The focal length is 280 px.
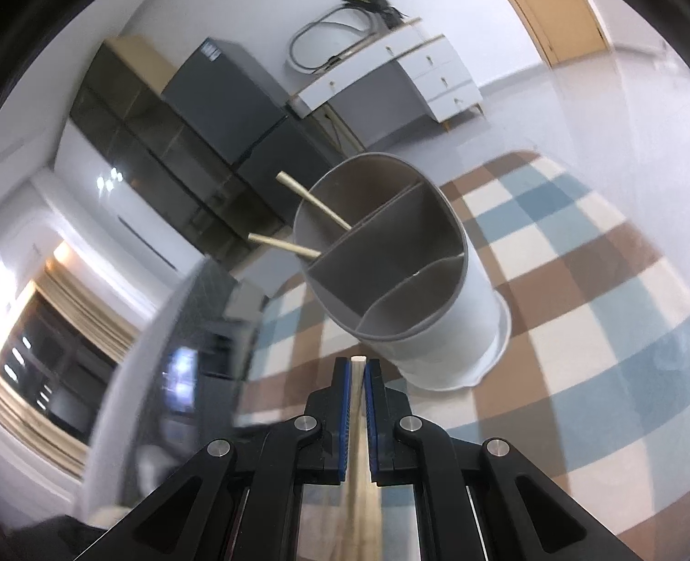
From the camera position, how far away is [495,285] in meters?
0.260

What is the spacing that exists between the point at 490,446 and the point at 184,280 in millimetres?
1352

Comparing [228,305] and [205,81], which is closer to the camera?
[228,305]

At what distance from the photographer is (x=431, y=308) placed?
180 mm

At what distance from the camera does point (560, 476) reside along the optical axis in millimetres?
114

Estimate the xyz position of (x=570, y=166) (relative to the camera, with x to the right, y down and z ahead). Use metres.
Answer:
(0.795, -0.423, 0.710)

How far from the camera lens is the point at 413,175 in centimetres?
18.1

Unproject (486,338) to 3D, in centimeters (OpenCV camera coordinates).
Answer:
(10.6, 4.3, 19.0)

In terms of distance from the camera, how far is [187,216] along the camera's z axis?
1.937 meters

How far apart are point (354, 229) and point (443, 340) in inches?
3.74

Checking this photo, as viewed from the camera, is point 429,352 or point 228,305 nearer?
point 429,352

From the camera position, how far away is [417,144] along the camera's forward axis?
5.431ft

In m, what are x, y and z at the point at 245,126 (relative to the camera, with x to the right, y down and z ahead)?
(-0.596, -0.913, 1.424)

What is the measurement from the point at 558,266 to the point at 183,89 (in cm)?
194.5

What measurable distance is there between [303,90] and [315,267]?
1.562 meters

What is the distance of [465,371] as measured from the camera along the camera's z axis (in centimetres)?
19.6

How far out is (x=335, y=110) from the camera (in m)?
1.824

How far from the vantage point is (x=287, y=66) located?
1580mm

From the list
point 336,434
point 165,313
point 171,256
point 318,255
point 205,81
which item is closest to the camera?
point 336,434

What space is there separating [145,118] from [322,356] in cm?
213.4

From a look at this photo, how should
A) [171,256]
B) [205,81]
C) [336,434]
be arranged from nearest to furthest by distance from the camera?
1. [336,434]
2. [205,81]
3. [171,256]

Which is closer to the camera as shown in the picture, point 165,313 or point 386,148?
point 165,313

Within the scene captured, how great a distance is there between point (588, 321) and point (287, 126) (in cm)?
166.4
